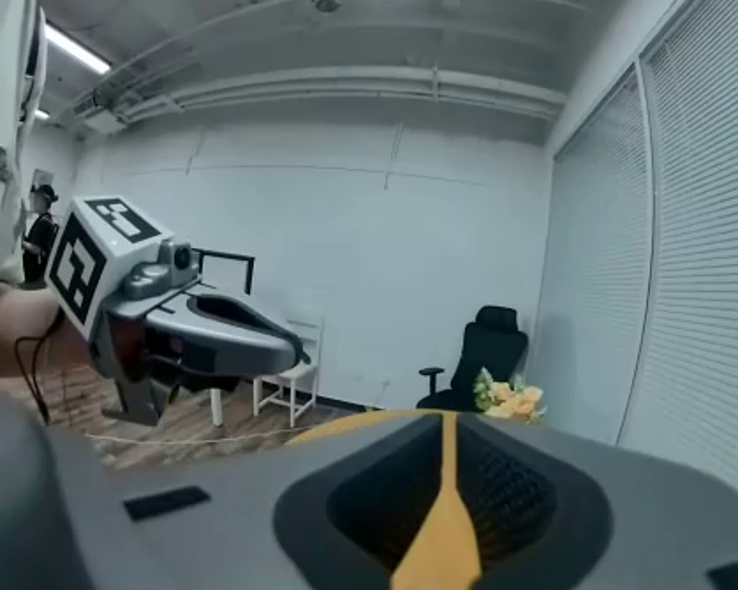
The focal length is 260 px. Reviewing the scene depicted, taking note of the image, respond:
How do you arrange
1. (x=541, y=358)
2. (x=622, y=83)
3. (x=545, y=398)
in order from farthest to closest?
(x=541, y=358), (x=545, y=398), (x=622, y=83)

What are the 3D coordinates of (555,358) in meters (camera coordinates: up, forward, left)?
(-0.385, 1.253, -1.042)

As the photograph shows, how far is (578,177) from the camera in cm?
114.3

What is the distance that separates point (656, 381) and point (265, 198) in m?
3.027

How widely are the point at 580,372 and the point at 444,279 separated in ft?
4.149

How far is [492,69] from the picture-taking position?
171.3cm

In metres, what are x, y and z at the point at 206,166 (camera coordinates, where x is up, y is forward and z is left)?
(1.399, 2.784, 1.907)

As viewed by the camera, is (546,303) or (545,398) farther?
(546,303)

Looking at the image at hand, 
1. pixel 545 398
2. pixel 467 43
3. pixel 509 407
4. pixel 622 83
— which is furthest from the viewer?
pixel 467 43

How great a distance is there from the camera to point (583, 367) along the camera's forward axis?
94.0 centimetres

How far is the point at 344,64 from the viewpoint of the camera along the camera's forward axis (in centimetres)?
211.0

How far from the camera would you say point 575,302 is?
3.641ft

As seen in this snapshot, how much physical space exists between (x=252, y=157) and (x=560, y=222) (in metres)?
2.891

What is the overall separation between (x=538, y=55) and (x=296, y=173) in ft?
8.243

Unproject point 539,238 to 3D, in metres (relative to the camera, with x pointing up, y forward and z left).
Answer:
(0.441, 1.744, -1.305)

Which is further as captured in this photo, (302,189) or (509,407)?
(302,189)

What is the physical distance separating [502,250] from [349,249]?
1281mm

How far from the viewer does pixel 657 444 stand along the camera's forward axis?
16.84 inches

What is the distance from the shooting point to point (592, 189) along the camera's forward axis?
983 mm

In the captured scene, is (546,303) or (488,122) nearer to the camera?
(546,303)

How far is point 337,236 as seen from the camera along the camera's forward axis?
2321mm

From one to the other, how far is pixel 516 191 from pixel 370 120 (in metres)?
1.476

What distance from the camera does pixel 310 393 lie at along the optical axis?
244.5 cm
